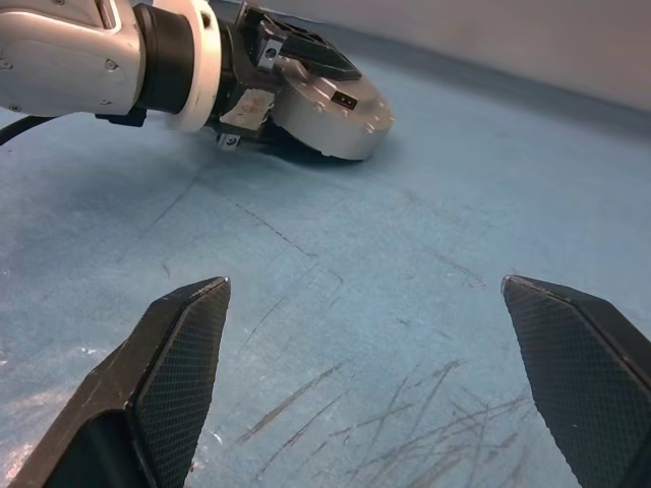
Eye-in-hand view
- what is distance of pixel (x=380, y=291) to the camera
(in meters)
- roughly 0.183 metres
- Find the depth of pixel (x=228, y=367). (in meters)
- roughly 0.145 metres
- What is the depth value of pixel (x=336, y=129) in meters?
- roughly 0.250 metres
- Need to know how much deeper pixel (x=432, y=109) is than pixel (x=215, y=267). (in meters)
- roughly 0.193 metres
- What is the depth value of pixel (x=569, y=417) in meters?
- roughly 0.076 metres
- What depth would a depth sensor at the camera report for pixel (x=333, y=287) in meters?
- roughly 0.181 metres
